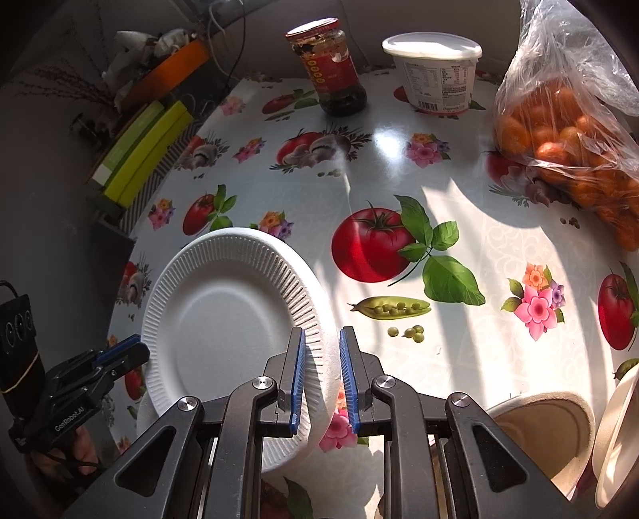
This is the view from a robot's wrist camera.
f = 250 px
Question: what depth is the spot at <369, 185> at
Answer: The photo places the spot at <369, 185> at a depth of 220 mm.

Question: Next: the spot at <480, 264> or the spot at <468, 123>, which is closer to the camera?
Answer: Between the spot at <480, 264> and the spot at <468, 123>, the one closer to the camera is the spot at <480, 264>.

Question: Could you estimate how far the spot at <457, 203> is from the camera?
Answer: The camera sees the spot at <457, 203> at a depth of 180 mm.

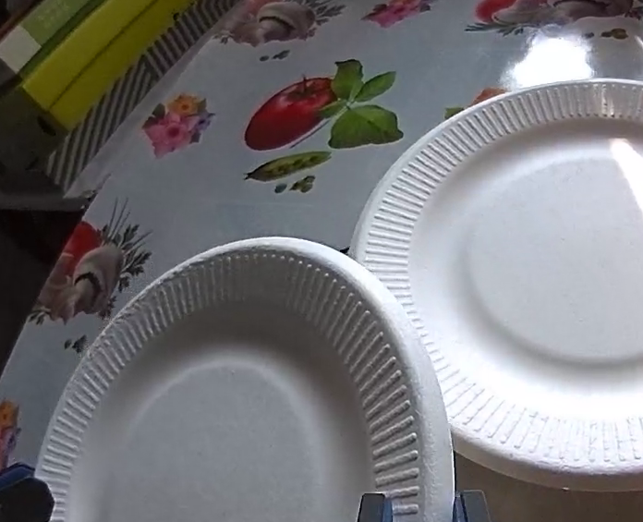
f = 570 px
Question: what depth is the spot at <442, 342> at
Answer: The photo places the spot at <442, 342> at a depth of 182 mm.

Question: Next: the spot at <356, 14> or the spot at <58, 429>, which is closer to the camera?
Answer: Between the spot at <356, 14> and the spot at <58, 429>, the one closer to the camera is the spot at <58, 429>.

Question: Could you estimate how far the spot at <556, 246> is from the camera?
Answer: The camera sees the spot at <556, 246> at a depth of 194 mm.

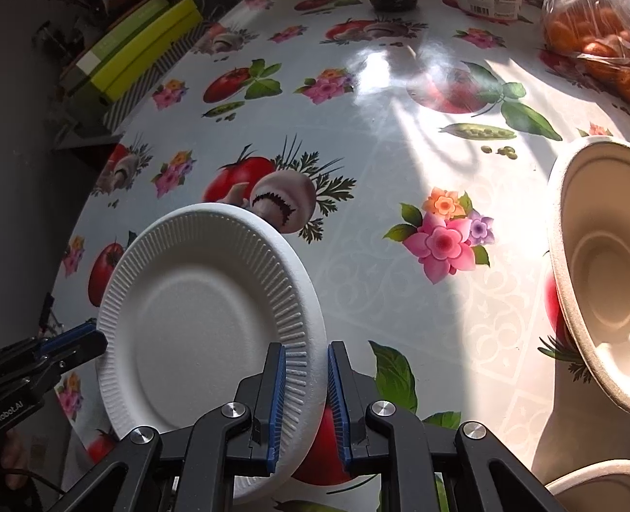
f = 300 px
Question: what depth is the spot at <282, 384> at
Answer: The photo places the spot at <282, 384> at a depth of 97 mm.

Question: Next: the spot at <194, 439> or the spot at <124, 394>, which is closer to the camera?
Answer: Between the spot at <194, 439> and the spot at <124, 394>, the one closer to the camera is the spot at <194, 439>.

Question: Could you estimate how far the spot at <190, 438> is from the camera?
Answer: The camera sees the spot at <190, 438> at a depth of 61 mm.

